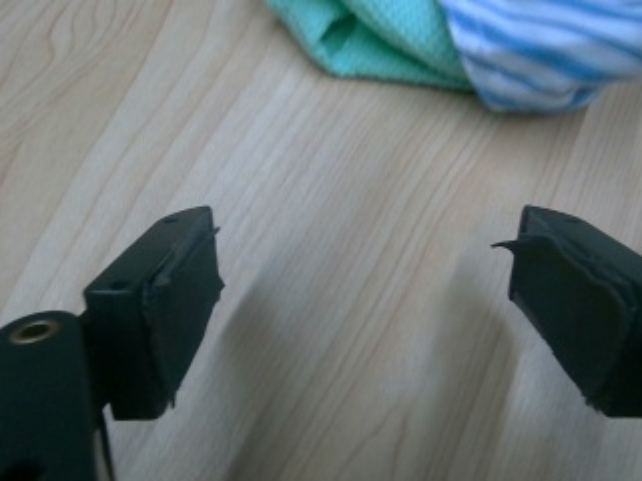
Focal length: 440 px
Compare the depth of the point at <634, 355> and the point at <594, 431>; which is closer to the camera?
the point at <634, 355>
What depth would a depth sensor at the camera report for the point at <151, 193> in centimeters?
12.7 cm
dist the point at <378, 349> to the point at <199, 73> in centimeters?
10.5 cm
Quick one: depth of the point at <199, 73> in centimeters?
14.4 cm
